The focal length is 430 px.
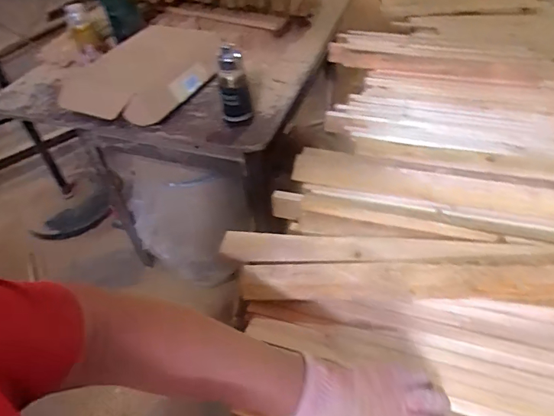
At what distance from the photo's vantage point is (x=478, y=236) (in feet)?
2.11

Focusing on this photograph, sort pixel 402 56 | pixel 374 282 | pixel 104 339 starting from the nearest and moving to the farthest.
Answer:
pixel 104 339, pixel 374 282, pixel 402 56

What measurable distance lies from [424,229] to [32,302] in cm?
53.7

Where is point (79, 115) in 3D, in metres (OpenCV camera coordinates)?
(-0.523, -0.245, 1.129)

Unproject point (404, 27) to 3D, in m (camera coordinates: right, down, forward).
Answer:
(0.424, -0.598, 1.411)

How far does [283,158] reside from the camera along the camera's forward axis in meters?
1.36

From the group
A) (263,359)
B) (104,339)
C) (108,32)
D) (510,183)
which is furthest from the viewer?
(108,32)

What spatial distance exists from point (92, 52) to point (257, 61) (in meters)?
0.55

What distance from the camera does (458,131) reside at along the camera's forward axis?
984mm

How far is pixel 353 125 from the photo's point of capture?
3.291 ft

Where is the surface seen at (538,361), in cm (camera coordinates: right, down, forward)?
(32.6, 19.1, 53.0)

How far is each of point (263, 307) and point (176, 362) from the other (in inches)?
9.22

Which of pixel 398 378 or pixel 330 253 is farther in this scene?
pixel 330 253

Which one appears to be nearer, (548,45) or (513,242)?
(513,242)

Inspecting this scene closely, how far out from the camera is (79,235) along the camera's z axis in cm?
194.7

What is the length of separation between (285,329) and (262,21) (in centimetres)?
110.1

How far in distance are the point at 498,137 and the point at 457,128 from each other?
0.303 ft

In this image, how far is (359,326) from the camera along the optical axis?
0.58 metres

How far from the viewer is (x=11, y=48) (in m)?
1.63

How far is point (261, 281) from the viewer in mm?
602

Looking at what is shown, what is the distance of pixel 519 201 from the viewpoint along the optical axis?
71.1cm

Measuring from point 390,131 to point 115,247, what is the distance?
54.66 inches

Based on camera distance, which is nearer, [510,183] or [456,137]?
[510,183]
